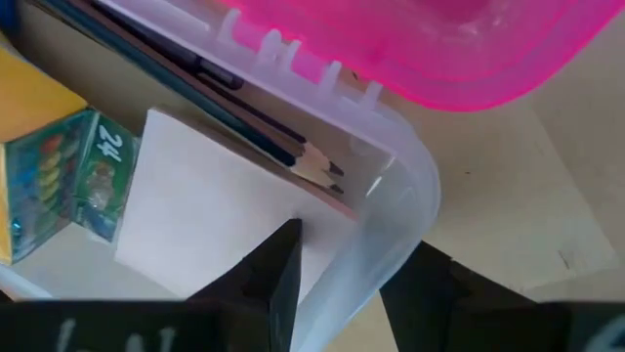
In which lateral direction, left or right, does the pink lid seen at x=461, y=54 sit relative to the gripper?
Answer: I'm going with right.
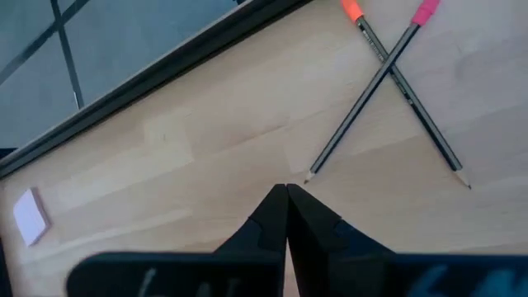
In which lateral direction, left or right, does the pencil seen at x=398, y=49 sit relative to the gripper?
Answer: I'm going with right.
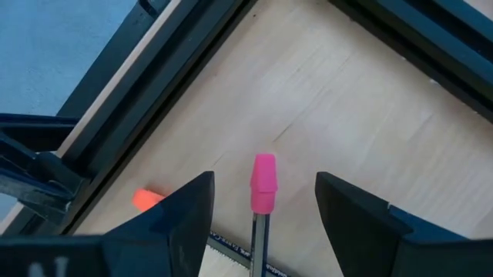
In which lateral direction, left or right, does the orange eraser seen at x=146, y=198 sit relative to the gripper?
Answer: I'm going with left.
